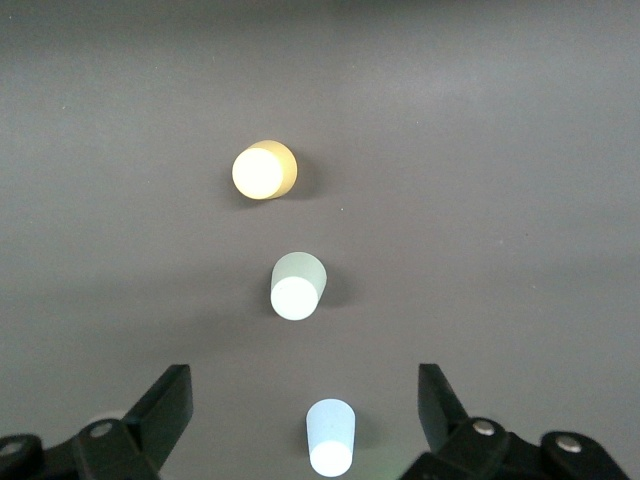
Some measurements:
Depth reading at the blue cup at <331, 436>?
52.4 cm

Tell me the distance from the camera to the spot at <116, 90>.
48.6 cm

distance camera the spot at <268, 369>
58.1 cm

